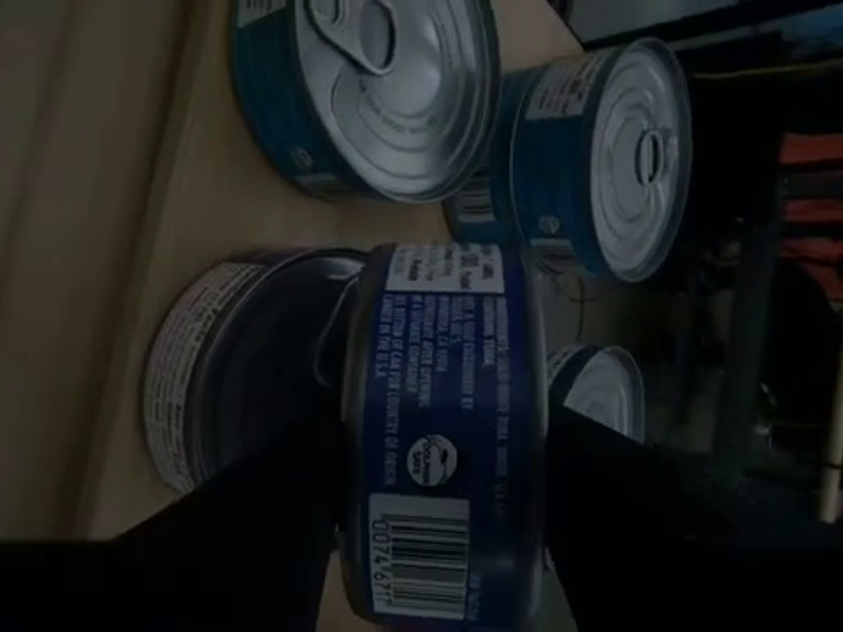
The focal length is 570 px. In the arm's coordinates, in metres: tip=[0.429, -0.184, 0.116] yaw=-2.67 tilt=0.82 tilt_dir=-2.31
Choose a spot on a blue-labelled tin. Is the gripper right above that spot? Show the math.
Blue-labelled tin: at (438, 380)
Going straight down, the gripper lands at: (290, 381)
Gap right in the image ≈ -0.015 m (measured in the arm's xy plane; from this camera angle, the point appears right of the landing spot)
Gap up in the image ≈ 0.011 m
Image right, in the arm's axes = (cos(yaw), sin(yaw)) = (cos(-2.67), sin(-2.67)) = (-0.891, -0.454)
Image up, in the arm's axes = (-sin(yaw), cos(yaw)) = (0.454, -0.891)
Move = gap right · image right + gap up · image up = -0.015 · (-0.891, -0.454) + 0.011 · (0.454, -0.891) = (0.018, -0.003) m
Target = tip + move = (0.429, -0.184) + (0.018, -0.003) = (0.447, -0.187) m
Length of the move = √(0.018² + (-0.003)²) = 0.018 m
Lined up (within 0.02 m)? 0.018 < 0.02, so yes
